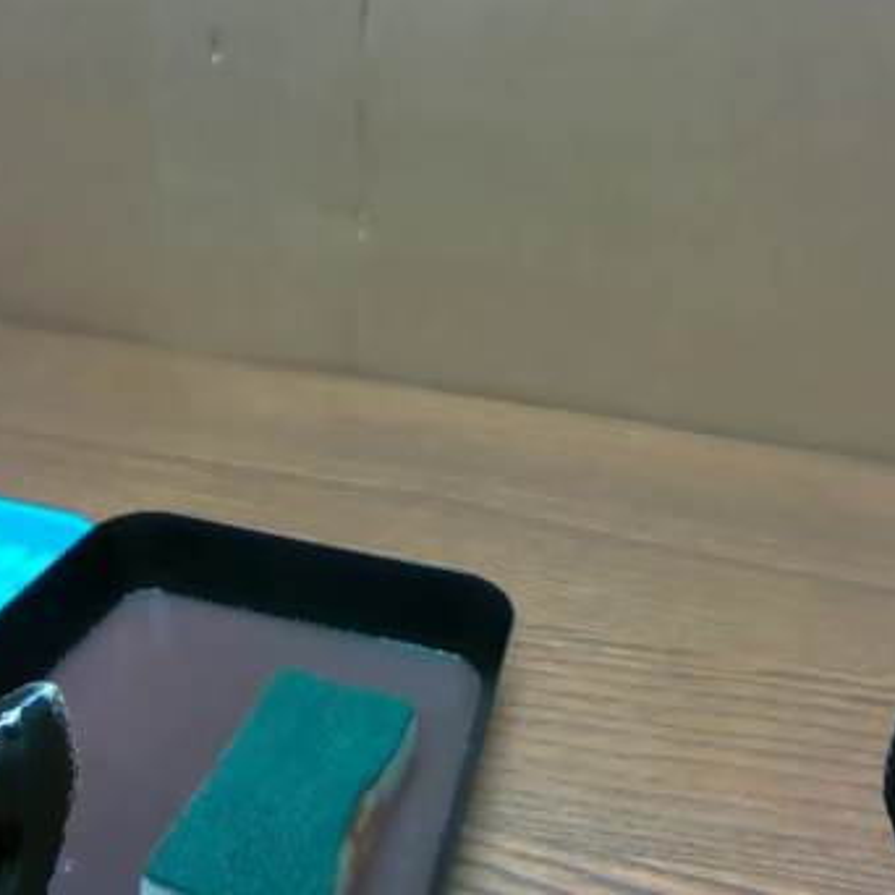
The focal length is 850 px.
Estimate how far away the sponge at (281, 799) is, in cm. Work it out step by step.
Real size ≈ 5.4 cm
Endpoints: (215, 769), (367, 840)
Size in pixels = √((367 - 215)² + (840 - 769)²) = 168 px
Depth = focal length · real size / size in pixels = 850 · 5.4 / 168 = 27.3 cm
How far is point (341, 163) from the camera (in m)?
0.59
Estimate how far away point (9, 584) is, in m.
0.39
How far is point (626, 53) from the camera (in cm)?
52.9
